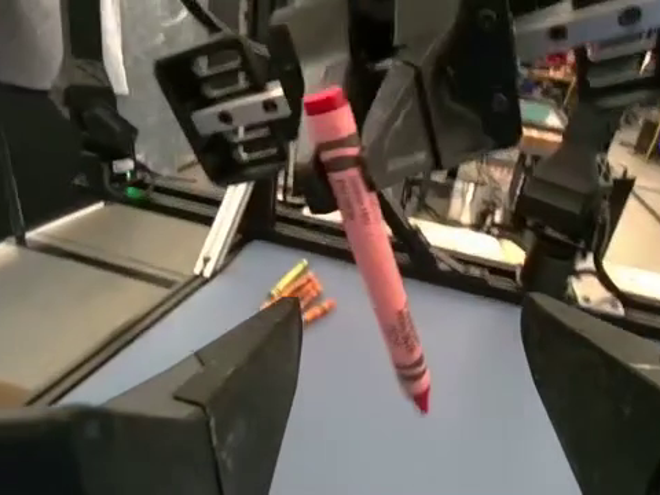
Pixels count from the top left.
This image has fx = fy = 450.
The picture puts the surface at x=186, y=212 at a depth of 60.4 centimeters.
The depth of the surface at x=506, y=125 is 12.9 centimeters.
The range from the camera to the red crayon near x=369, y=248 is 10.4 centimeters.
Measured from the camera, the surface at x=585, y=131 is 42.9 centimeters away.
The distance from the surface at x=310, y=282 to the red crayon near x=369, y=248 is 38.3 centimeters.
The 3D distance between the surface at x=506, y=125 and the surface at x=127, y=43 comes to 277.5 centimeters.
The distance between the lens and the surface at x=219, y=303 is 44.9 centimeters.
